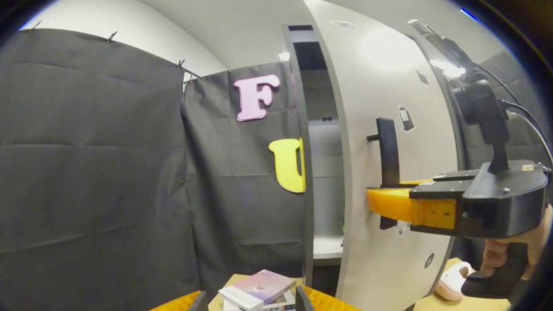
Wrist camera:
Input: i need the depth for point <321, 209>
I need it in cm.
Output: 70.3
Input: Point <230, 41> — depth, in cm?
Output: 213.0
Input: distance camera point <96, 69>
I need it in cm.
Output: 59.5
Input: Report the depth difference of point <190, 72> with respect to point <272, 128>. I need it in cm.
Output: 21.7
Input: Guess how far point <87, 275> is from the lens. I need it in cm.
Output: 39.7
